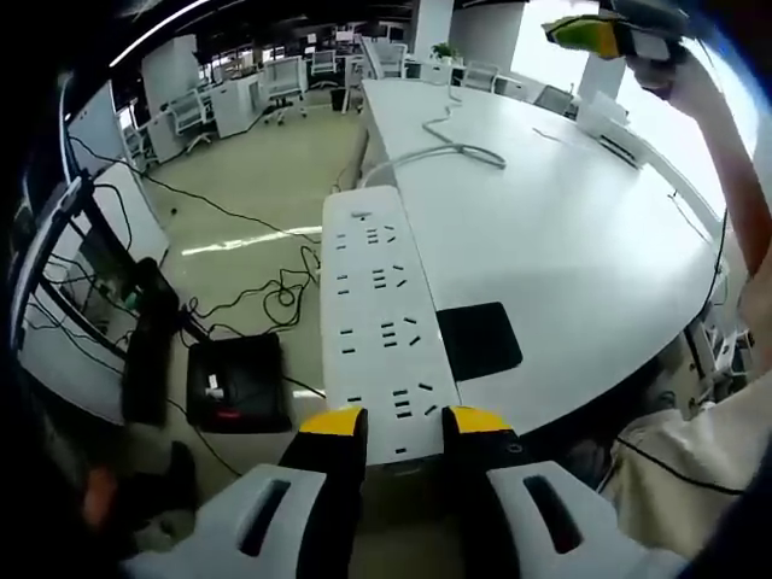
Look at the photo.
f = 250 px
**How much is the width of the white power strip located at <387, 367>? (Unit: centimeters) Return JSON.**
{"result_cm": 7.2}

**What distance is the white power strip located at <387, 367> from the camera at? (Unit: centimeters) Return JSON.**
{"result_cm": 13.8}

